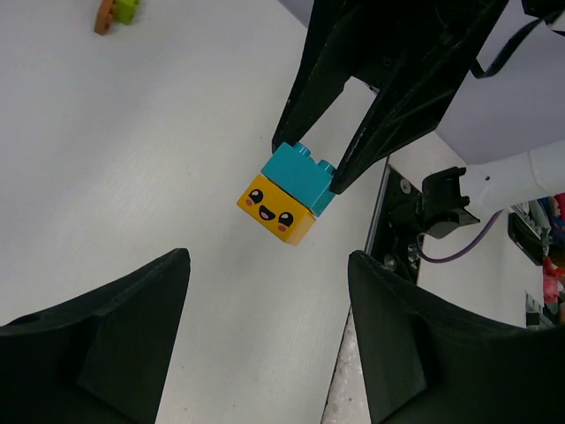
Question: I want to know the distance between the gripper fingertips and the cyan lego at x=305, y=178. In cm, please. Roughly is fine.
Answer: Approximately 4 cm.

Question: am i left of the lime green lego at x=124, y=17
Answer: No.

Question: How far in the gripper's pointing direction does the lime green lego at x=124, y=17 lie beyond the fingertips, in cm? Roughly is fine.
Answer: Approximately 36 cm.

